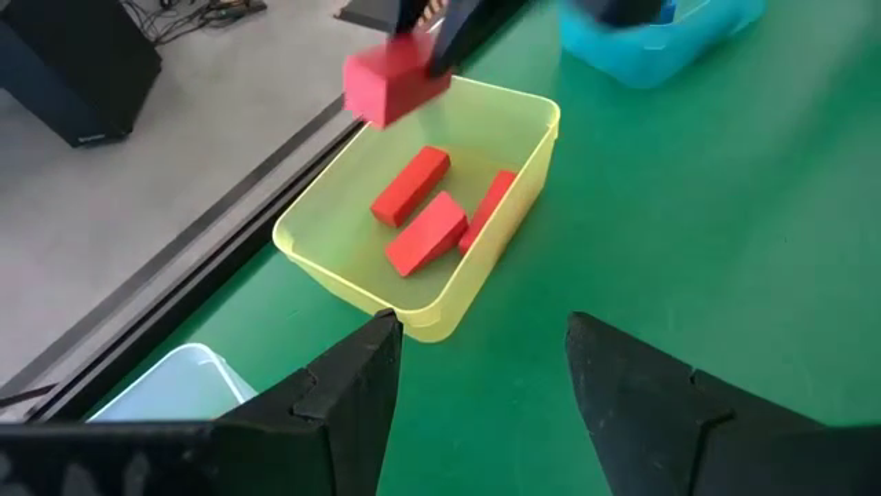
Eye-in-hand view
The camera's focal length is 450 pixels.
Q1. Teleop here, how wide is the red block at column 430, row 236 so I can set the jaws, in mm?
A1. 32 mm

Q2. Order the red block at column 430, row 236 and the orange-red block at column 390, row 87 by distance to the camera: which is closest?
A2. the orange-red block

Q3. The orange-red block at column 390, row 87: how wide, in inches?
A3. 2 in

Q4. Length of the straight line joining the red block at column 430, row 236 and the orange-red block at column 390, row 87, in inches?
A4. 5 in

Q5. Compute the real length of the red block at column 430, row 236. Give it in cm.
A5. 6 cm

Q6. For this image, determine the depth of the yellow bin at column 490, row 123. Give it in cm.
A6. 35 cm

